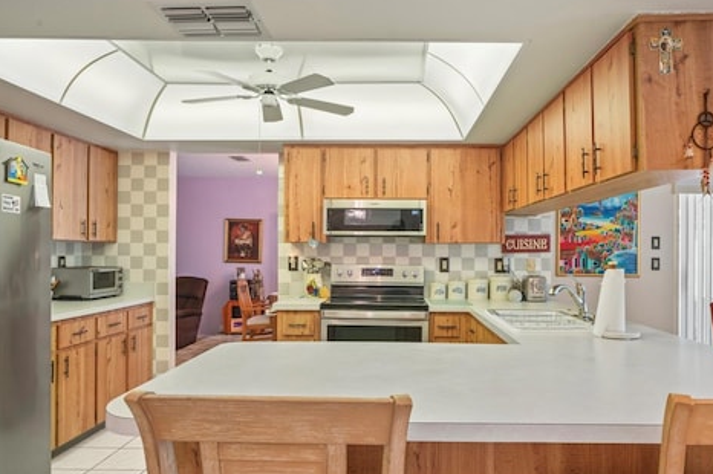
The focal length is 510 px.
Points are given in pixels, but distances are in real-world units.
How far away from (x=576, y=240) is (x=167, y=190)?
12.4ft

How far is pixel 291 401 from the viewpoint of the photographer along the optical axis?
2.66 feet

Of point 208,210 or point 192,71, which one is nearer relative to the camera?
point 192,71

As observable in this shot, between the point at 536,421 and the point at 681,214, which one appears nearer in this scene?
the point at 536,421

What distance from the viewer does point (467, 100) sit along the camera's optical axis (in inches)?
141

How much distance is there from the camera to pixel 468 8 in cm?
183

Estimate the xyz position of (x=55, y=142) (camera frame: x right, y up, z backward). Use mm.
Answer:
(-2233, 697, -3956)

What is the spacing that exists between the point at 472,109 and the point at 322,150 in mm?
1339

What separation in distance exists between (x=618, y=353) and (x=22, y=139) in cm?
385

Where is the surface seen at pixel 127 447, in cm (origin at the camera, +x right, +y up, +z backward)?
(-151, -140, -342)

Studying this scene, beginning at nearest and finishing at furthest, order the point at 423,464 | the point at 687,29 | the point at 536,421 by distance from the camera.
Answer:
1. the point at 536,421
2. the point at 423,464
3. the point at 687,29

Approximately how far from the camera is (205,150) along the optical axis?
180 inches

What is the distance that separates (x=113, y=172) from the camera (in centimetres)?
469

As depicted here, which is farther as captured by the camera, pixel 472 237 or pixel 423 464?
pixel 472 237

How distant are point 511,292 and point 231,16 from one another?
300 cm

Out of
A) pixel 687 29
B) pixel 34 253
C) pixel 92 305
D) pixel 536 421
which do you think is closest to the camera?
pixel 536 421

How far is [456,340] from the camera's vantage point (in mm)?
3697

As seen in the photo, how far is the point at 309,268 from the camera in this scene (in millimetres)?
4428

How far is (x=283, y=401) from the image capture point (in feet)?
2.66

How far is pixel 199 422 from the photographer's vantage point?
84 cm

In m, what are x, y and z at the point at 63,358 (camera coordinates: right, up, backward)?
(-1.82, -0.76, -3.26)

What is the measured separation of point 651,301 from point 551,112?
308 centimetres

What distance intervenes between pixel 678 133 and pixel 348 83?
2670 millimetres
